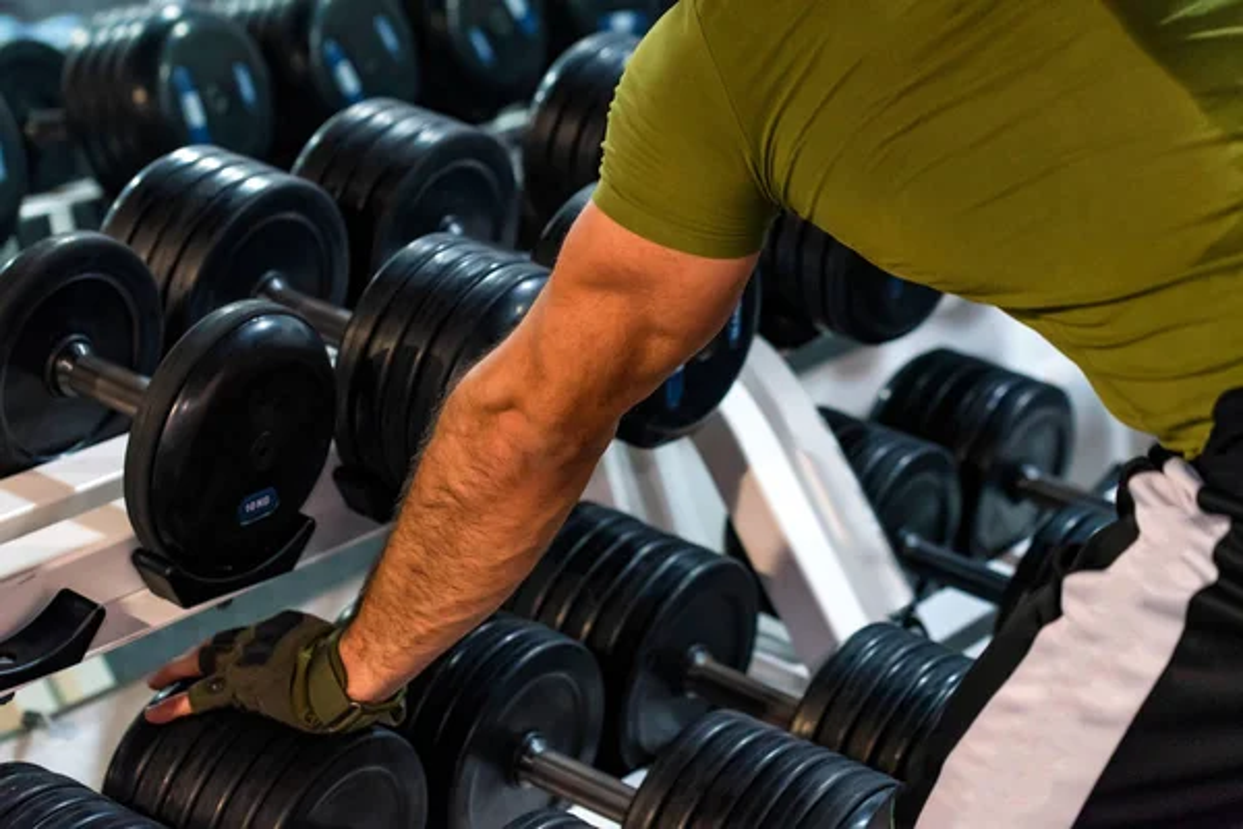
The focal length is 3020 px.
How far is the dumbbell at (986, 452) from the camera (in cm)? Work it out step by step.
Endpoints: (912, 358), (1029, 535)
Physical size ≈ 20.6 cm
Size in pixels = sqrt((1029 - 912)^2 + (535 - 358)^2) = 212 px
Depth = focal length * physical size / size in pixels = 3020 * 20.6 / 212 = 293.5 cm
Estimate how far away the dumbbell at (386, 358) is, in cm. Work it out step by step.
Endpoints: (128, 183), (446, 395)
Physical size ≈ 29.5 cm
Size in pixels = sqrt((446 - 128)^2 + (395 - 183)^2) = 382 px
Depth = focal length * physical size / size in pixels = 3020 * 29.5 / 382 = 233.2 cm
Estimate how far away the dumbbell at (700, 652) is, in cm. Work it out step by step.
Endpoints: (510, 599), (910, 763)
Physical size ≈ 34.3 cm
Size in pixels = sqrt((910 - 510)^2 + (763 - 599)^2) = 432 px
Depth = focal length * physical size / size in pixels = 3020 * 34.3 / 432 = 239.8 cm
